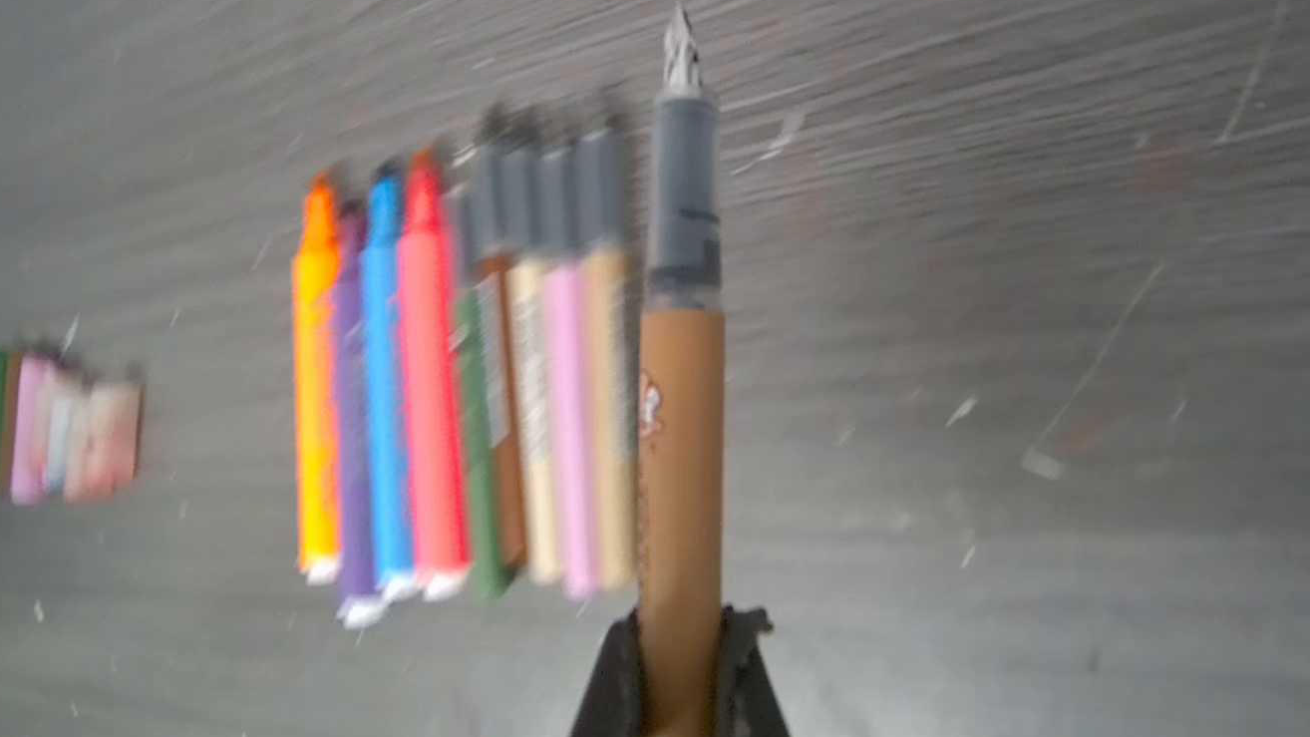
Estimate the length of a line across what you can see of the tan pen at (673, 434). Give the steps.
True size ≈ 1.1 cm
Edge pixels: (638, 434), (721, 435)
Apparent size = sqrt((721 - 638)^2 + (435 - 434)^2) = 83 px
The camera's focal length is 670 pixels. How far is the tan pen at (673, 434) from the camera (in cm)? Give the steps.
Distance from the camera = focal length * true size / apparent size = 670 * 1.1 / 83 = 8.9 cm
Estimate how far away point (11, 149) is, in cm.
34.7
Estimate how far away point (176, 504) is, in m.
0.265
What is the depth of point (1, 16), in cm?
36.1
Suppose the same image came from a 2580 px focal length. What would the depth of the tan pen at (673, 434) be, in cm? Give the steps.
Distance from the camera = focal length * true size / apparent size = 2580 * 1.1 / 83 = 34.2 cm
